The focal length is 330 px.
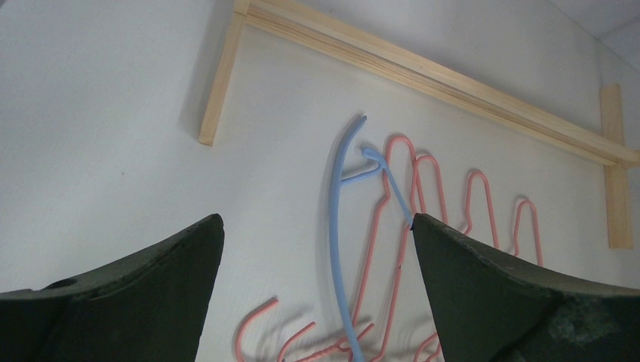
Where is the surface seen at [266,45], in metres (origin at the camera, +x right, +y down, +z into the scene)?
(-0.057, -0.139, 0.329)

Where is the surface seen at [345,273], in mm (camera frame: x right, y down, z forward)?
(23, 90, 319)

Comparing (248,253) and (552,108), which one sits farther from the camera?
(552,108)

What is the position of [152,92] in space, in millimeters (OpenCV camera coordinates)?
(-147, -78, 281)

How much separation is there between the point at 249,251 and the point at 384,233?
5.57 inches

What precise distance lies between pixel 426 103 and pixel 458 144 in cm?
6.6

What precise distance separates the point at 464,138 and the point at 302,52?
8.97 inches

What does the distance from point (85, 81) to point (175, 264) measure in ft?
0.808

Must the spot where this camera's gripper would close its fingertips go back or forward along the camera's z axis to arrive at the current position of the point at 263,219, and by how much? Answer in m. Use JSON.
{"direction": "forward", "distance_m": 0.148}

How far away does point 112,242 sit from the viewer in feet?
0.823

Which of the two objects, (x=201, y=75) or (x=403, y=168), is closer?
(x=201, y=75)

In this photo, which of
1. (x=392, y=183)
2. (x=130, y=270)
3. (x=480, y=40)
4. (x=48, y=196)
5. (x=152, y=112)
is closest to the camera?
(x=130, y=270)

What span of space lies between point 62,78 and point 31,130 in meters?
0.048

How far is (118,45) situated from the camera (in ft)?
0.910

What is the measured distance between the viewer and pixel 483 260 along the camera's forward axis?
89 millimetres

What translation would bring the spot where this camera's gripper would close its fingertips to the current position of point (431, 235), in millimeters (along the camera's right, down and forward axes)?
(44, 3, -24)

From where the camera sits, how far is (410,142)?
0.374 metres

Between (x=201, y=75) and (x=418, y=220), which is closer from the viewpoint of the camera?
(x=418, y=220)

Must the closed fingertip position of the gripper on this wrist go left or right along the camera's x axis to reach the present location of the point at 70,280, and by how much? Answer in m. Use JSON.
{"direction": "left", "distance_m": 0.059}

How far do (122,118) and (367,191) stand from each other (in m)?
0.236

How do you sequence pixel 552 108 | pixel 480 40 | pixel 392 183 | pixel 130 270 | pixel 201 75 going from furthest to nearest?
pixel 552 108, pixel 480 40, pixel 392 183, pixel 201 75, pixel 130 270

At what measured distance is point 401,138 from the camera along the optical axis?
1.217ft

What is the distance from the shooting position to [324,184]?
327 mm

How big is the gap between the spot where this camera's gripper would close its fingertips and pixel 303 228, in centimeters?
16.4

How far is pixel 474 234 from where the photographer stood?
38.8cm

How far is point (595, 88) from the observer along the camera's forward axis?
0.544 meters

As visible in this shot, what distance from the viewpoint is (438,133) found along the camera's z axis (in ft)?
1.294
